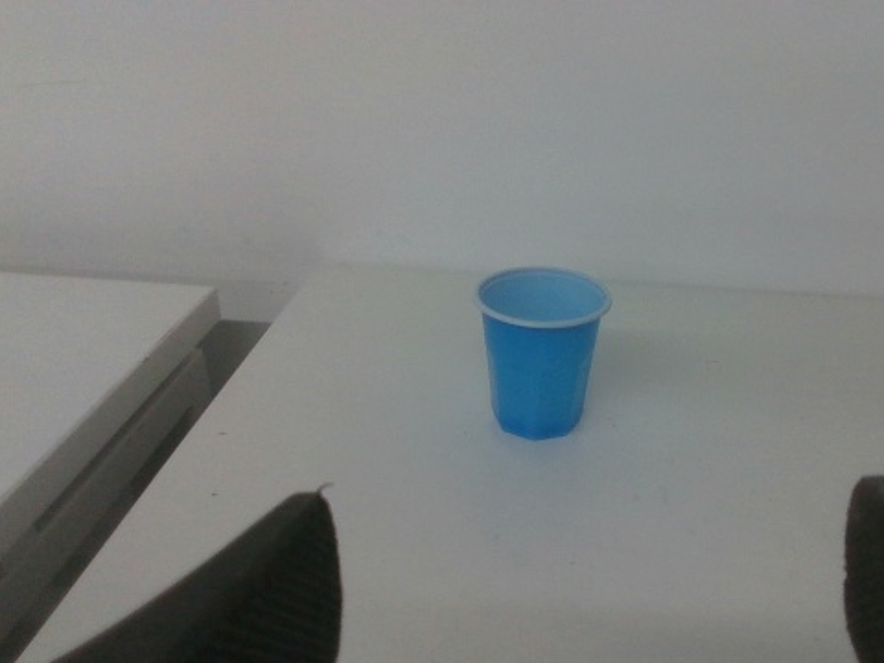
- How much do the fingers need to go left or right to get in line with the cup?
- Left: 0.6 inches.
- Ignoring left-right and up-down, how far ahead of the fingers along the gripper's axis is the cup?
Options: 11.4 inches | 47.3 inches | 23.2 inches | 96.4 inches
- 11.4 inches
